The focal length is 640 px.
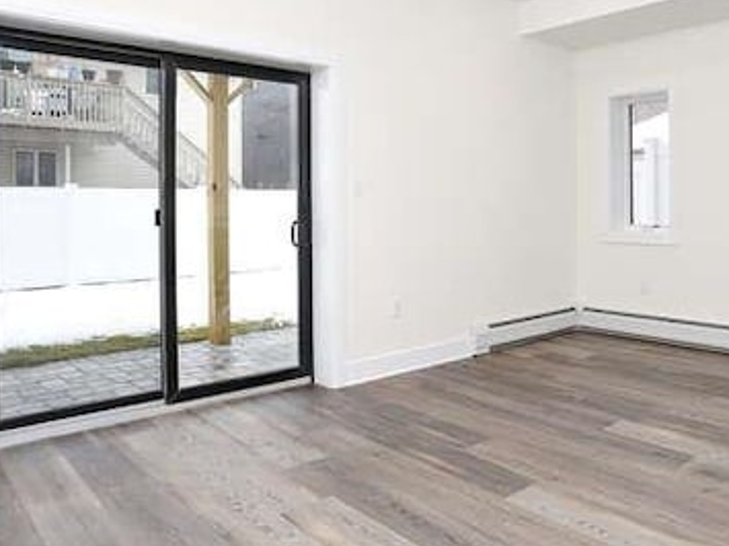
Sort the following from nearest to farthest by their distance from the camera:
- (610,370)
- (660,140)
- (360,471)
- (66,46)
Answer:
(360,471) → (66,46) → (610,370) → (660,140)

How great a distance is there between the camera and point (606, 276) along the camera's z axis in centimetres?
575

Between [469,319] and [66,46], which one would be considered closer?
[66,46]

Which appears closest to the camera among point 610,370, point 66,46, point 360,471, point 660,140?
point 360,471

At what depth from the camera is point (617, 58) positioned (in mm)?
5449

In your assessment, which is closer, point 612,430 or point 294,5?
point 612,430

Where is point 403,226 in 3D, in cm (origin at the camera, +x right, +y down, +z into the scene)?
(30, -35, 472)

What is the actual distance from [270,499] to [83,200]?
6.64ft

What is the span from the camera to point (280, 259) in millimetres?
4563

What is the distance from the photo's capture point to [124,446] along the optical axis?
355cm

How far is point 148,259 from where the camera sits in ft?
13.2

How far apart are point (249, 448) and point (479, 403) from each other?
1.35 metres

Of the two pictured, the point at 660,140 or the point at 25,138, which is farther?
the point at 660,140

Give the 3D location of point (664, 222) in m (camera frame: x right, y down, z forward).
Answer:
(2.72, -0.45, 5.45)

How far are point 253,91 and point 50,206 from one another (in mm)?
1373

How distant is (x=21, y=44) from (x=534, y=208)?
12.8 ft

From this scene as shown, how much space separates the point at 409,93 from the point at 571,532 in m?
3.27

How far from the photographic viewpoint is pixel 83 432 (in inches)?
149

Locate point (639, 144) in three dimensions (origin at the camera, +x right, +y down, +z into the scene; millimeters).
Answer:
(2615, -1213, 5684)

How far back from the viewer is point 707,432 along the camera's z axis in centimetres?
320

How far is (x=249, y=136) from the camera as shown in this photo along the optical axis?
14.3 feet

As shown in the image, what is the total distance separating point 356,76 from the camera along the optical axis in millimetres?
4376

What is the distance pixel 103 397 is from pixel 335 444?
144cm
